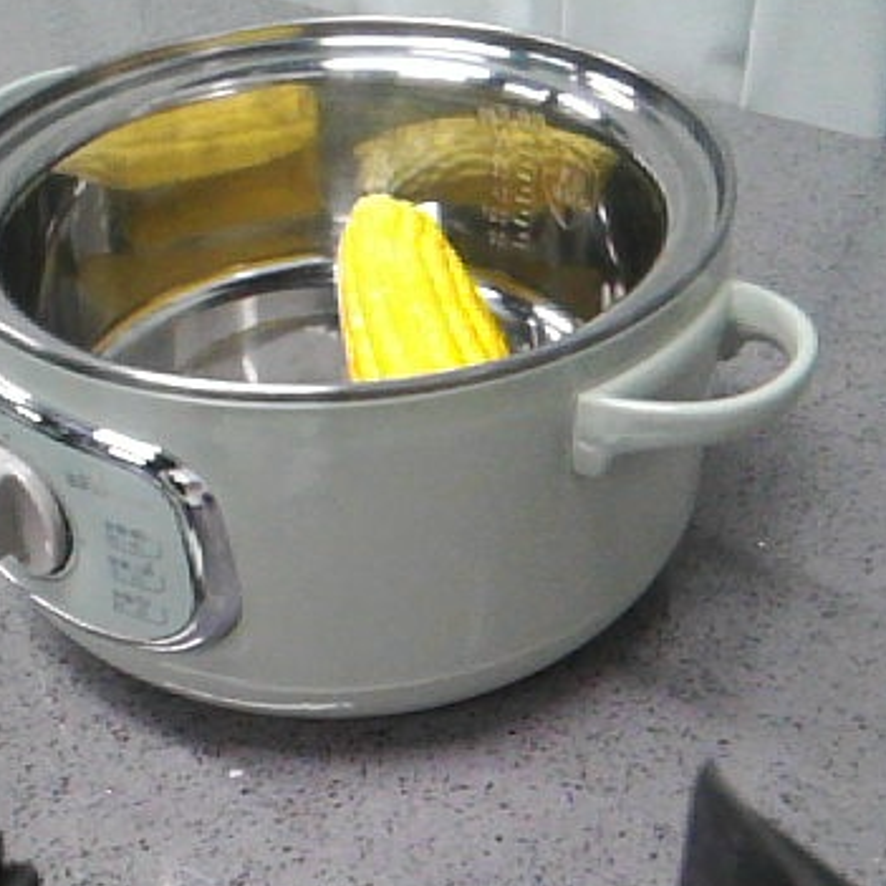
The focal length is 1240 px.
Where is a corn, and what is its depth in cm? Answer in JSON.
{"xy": [415, 316], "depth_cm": 39.0}
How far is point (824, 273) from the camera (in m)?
0.58
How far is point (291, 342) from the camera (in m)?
0.48
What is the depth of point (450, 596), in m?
0.34
